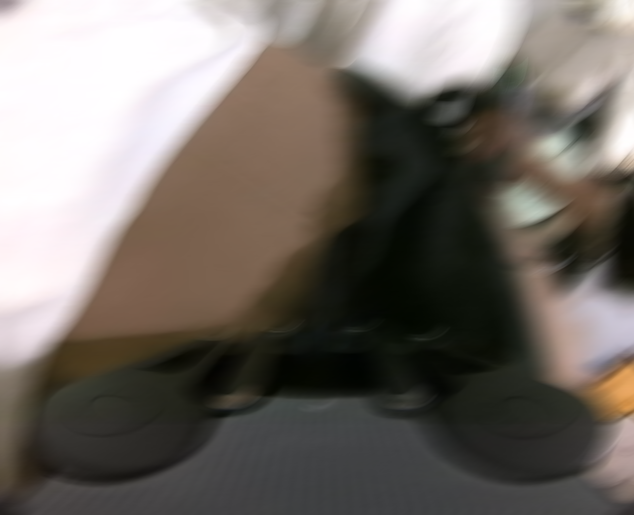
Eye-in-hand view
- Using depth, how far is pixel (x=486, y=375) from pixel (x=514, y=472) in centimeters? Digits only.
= 3.4
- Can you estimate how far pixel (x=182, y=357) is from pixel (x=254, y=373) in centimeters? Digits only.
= 2.7
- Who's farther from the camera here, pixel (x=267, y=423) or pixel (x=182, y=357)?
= pixel (x=182, y=357)
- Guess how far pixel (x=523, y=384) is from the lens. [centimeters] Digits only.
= 6.2
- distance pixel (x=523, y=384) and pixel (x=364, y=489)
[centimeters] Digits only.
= 5.3
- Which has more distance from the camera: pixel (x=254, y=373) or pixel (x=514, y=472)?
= pixel (x=254, y=373)
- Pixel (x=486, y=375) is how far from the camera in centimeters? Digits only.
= 6.9
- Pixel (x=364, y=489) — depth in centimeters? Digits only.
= 4.1
